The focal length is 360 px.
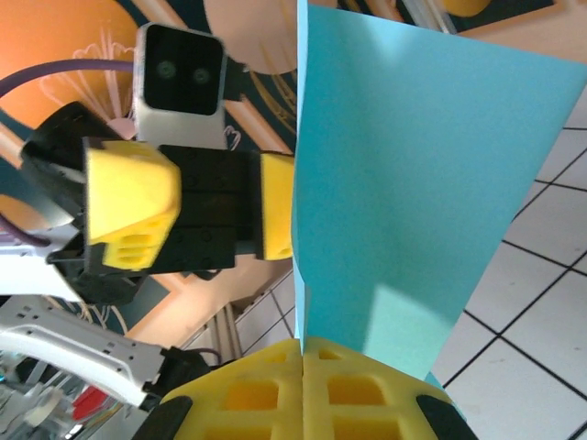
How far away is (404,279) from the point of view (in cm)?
11.3

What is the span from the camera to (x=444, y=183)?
0.101 metres

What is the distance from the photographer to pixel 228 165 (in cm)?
20.6

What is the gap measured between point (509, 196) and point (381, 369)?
0.059 meters

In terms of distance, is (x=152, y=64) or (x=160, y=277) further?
(x=160, y=277)

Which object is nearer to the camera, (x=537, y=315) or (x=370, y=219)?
(x=370, y=219)

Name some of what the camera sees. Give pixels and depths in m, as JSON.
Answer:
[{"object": "paper", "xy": [404, 183], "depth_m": 0.105}]

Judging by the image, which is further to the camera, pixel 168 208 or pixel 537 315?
pixel 537 315

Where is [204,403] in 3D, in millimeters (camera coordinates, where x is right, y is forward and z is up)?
(-15, 62, -31)

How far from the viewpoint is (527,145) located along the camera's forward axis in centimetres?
9.1

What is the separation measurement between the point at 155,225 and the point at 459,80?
0.330ft

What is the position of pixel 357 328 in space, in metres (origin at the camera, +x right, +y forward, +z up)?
(0.021, 0.120, -0.035)

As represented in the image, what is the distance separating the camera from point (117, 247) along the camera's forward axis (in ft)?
0.428

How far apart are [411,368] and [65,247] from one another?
30.0 centimetres

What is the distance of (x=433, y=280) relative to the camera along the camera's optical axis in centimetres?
11.1

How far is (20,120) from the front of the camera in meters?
0.603

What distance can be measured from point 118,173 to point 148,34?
0.325 ft

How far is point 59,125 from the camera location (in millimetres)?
230
